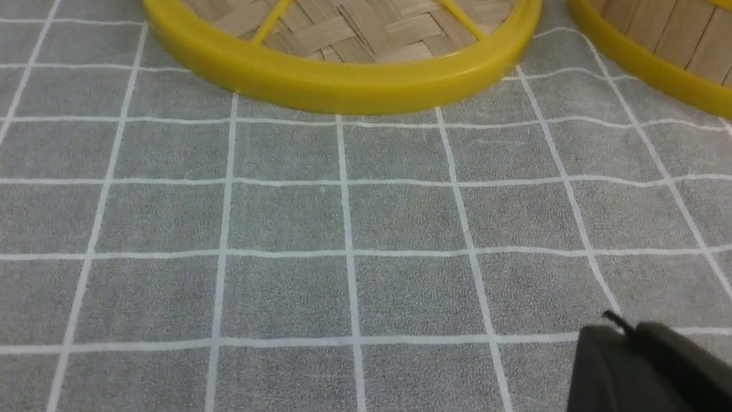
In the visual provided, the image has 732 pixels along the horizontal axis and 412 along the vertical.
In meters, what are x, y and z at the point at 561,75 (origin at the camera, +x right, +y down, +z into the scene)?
(0.096, -0.064, 0.348)

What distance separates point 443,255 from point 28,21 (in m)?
0.235

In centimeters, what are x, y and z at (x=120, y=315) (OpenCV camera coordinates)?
(-7.9, 3.5, 22.6)

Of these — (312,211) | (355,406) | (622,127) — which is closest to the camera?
(355,406)

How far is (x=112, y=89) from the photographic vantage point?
0.308 meters

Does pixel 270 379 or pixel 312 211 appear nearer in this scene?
pixel 270 379

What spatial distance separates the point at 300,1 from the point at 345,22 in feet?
0.078

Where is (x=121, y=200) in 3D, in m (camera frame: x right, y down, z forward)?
(-0.092, -0.002, 0.262)

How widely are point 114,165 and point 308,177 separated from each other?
77 mm

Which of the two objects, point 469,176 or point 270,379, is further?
point 469,176

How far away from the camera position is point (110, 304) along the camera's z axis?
229 millimetres

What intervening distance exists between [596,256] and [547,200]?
0.031 m

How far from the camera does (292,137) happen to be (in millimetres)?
297

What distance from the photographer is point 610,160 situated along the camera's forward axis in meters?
0.308

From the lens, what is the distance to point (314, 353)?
0.734ft

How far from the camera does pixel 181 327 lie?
225 mm

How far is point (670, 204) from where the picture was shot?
11.49 inches

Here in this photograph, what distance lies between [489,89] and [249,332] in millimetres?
176

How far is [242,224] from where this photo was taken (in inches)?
10.20

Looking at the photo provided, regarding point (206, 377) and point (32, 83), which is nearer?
point (206, 377)

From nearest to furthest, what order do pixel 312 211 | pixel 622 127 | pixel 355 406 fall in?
pixel 355 406
pixel 312 211
pixel 622 127

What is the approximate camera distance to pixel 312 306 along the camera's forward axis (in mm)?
236

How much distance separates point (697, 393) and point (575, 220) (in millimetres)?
189
